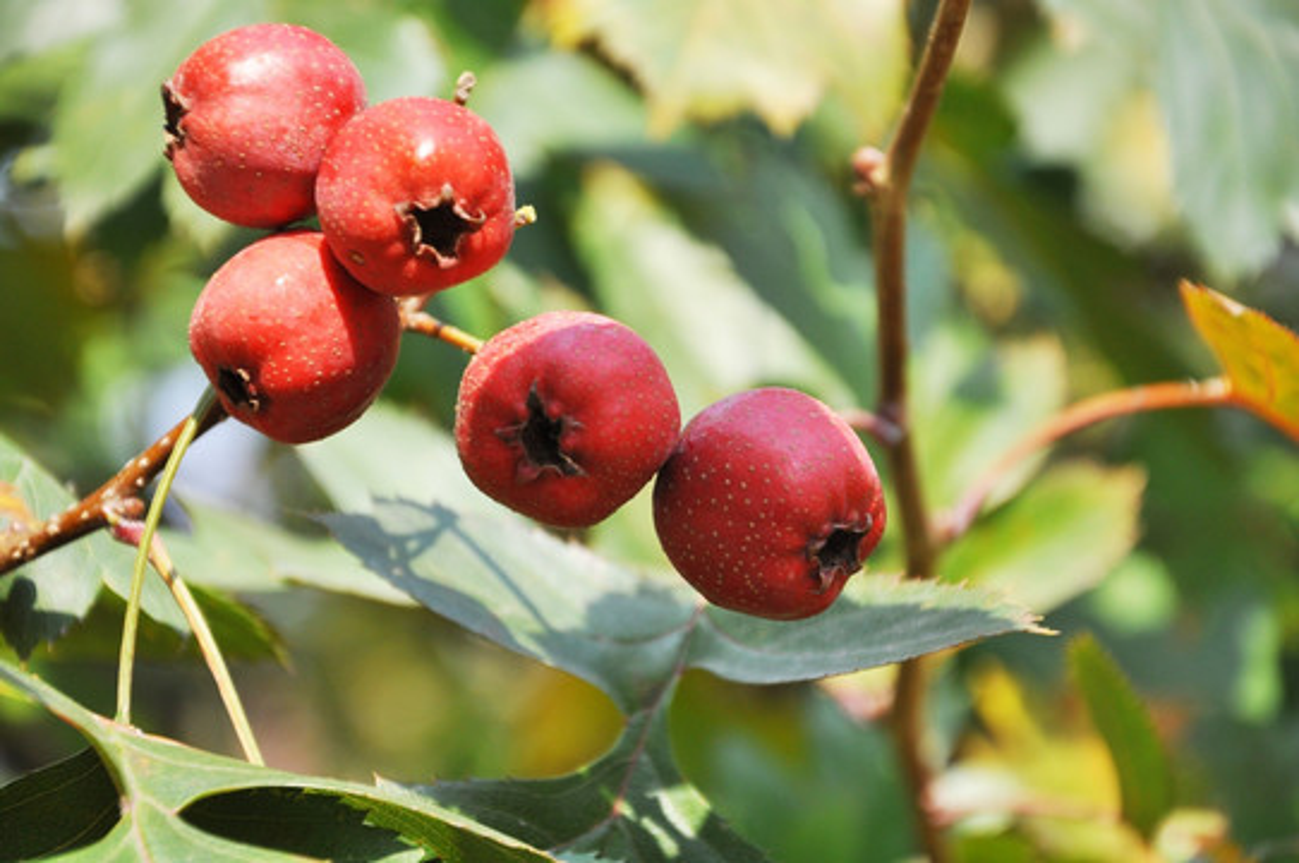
<question>What length does the green stem located at (144, 554) have, in millimeters?</question>
<answer>29 millimetres</answer>
<question>What's the minimum gripper opening that fits around the red hawthorn fruit located at (768, 504), in millimeters?</question>
<answer>20 millimetres</answer>
<question>How big is the cluster of red berries along its longest side, in millimeters?</question>
<answer>70 millimetres</answer>
<question>From where this photo was taken, how far away is the red hawthorn fruit located at (768, 504), in millimeters?</question>
<answer>188 millimetres</answer>
<question>What's the depth of the cluster of red berries in this frame, in millimeters?</question>
<answer>186 millimetres</answer>
<question>Seen from the camera, which is farther off, the green stem located at (144, 554) or the leaf with jagged edge located at (645, 607)?</question>
<answer>the leaf with jagged edge</answer>
